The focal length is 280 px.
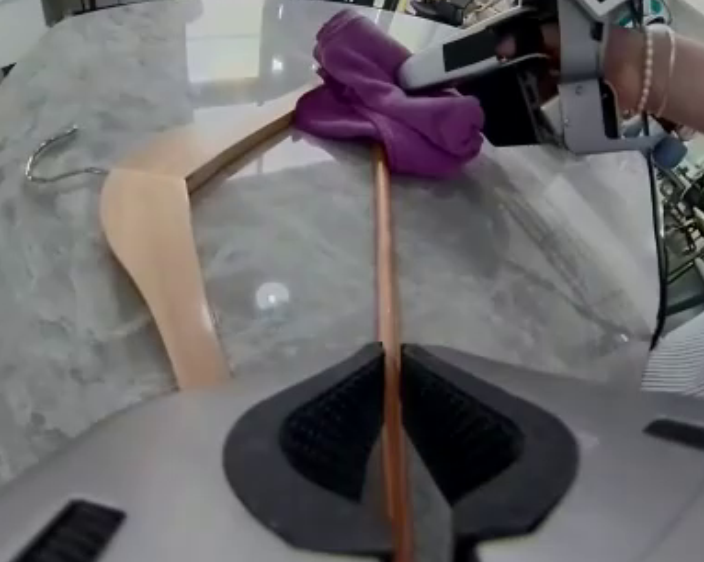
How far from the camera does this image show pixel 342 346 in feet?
0.42

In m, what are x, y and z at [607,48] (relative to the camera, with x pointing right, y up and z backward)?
(0.163, 0.139, -0.090)

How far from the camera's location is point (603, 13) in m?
0.07

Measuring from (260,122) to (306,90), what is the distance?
6.6 centimetres

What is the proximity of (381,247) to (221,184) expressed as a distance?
97 mm

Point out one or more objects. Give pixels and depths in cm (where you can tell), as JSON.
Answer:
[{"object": "cloth", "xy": [388, 105], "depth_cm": 16.8}, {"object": "wooden hanger", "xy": [162, 261]}, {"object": "marble table", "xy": [557, 274], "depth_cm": 18.2}]

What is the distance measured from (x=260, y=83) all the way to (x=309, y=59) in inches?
3.22

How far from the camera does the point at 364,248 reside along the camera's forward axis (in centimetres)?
15.1

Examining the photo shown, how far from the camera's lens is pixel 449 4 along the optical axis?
80.58 inches

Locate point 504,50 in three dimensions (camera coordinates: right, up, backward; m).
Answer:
(0.096, 0.142, -0.119)

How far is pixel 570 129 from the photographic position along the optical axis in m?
0.13

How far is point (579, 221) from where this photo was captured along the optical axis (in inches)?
8.74

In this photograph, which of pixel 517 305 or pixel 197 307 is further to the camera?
pixel 517 305

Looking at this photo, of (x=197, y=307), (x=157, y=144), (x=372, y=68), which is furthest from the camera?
(x=372, y=68)

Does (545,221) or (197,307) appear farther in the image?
(545,221)

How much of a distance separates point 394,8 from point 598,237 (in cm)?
415.3

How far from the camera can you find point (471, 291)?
0.16 metres

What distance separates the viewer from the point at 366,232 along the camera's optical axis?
0.16 meters
